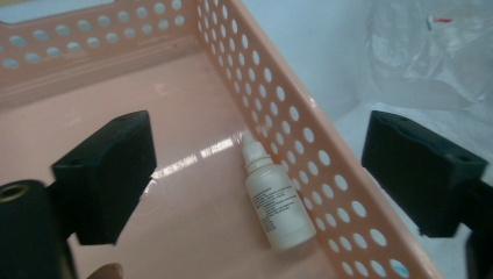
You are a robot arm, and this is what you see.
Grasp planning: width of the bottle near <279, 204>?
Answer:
2.8 cm
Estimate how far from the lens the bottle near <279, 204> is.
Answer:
15.6 cm
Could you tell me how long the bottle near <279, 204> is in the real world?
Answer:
8.2 cm
